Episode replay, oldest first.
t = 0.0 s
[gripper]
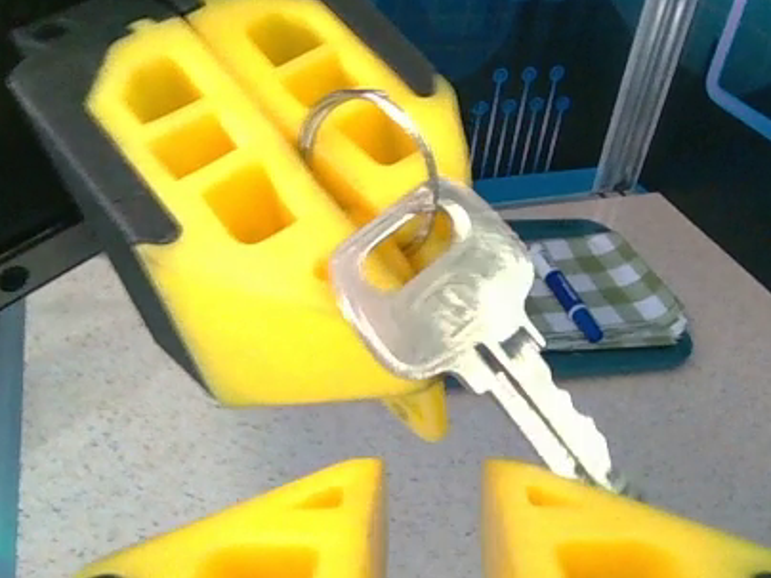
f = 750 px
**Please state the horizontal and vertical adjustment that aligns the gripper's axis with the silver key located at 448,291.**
Right by 0.2 cm; up by 2.4 cm.

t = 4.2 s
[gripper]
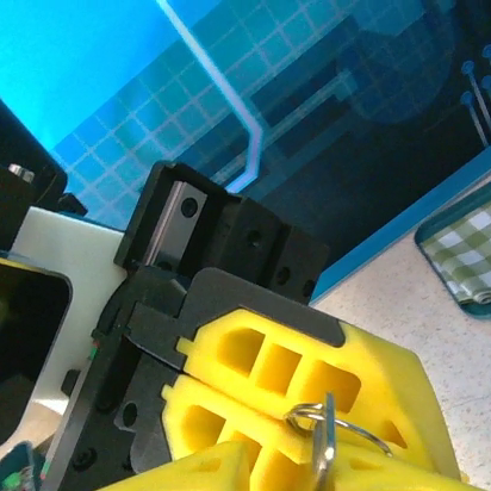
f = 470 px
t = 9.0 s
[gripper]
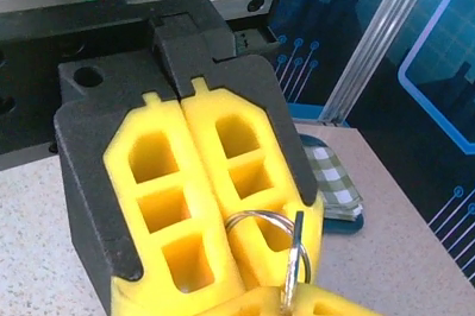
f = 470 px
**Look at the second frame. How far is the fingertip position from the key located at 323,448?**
1.6 cm.

